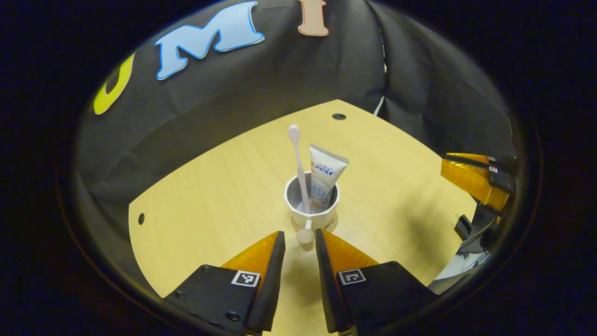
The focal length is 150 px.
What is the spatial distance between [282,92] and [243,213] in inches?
16.91

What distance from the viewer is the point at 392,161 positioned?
1.099 ft

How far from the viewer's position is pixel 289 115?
534mm

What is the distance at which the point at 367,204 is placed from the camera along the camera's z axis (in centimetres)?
27.2

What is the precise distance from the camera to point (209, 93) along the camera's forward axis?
32.4 centimetres

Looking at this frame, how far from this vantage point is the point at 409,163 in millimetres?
318

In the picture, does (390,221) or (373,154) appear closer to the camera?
(390,221)

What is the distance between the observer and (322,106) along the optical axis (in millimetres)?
565

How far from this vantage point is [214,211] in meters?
0.297

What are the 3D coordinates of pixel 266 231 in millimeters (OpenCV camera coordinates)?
(-63, 137, 259)

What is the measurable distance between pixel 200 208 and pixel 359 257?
0.370 m

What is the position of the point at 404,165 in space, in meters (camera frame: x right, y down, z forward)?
(0.279, -0.011, 0.316)

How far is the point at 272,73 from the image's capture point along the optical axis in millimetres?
357

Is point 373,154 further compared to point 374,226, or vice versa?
point 373,154

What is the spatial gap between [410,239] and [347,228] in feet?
0.477

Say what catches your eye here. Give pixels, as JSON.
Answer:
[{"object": "cup", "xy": [311, 205]}, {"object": "toothbrush", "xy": [298, 163]}, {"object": "toothpaste", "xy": [324, 179]}]

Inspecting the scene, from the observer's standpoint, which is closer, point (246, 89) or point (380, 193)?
point (380, 193)

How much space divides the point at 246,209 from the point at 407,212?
350 mm
